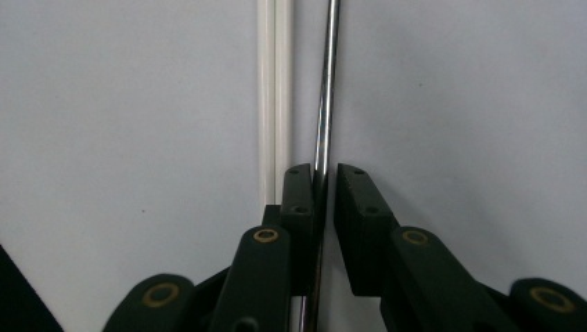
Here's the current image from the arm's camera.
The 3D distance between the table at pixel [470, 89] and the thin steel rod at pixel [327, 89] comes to 4.9 centimeters.
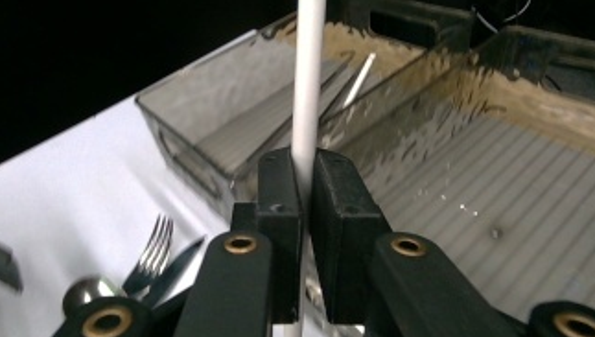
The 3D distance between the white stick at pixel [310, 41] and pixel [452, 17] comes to 32.4 centimeters.
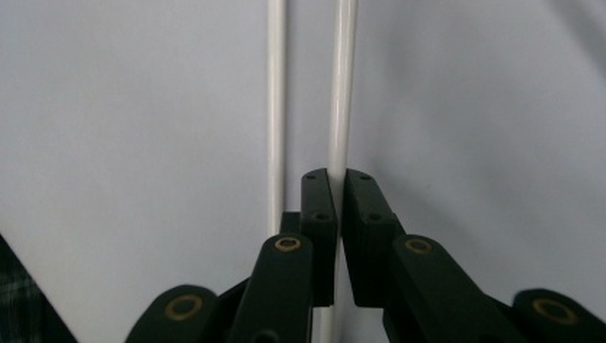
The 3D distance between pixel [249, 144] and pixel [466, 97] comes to 8.2 centimeters.
